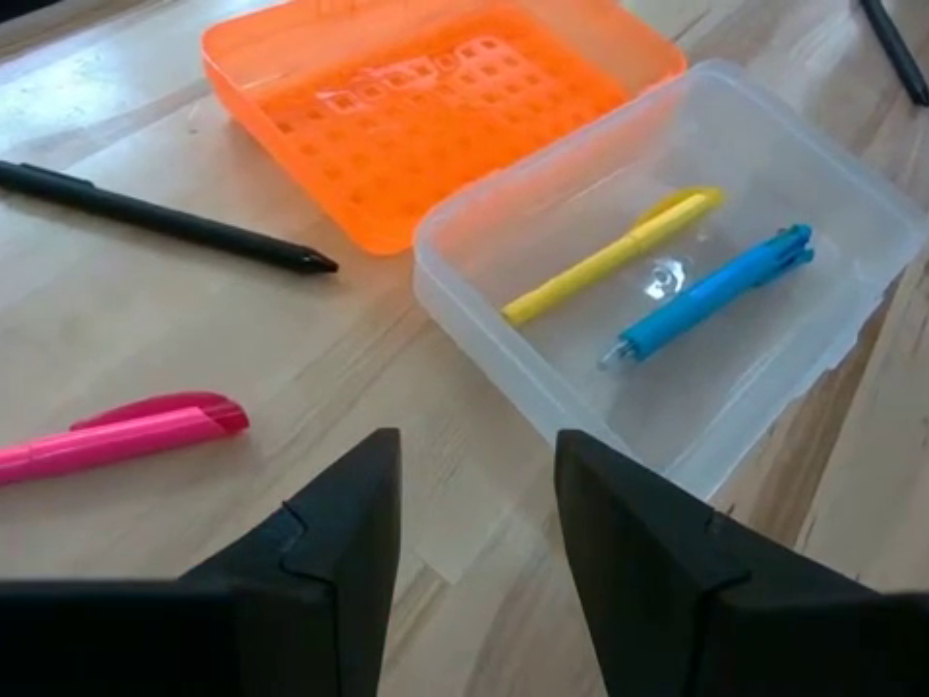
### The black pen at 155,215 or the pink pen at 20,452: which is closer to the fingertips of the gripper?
pink pen

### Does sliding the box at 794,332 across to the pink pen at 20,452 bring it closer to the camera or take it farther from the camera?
closer

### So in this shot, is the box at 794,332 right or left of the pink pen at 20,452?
right

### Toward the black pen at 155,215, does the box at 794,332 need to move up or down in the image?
up

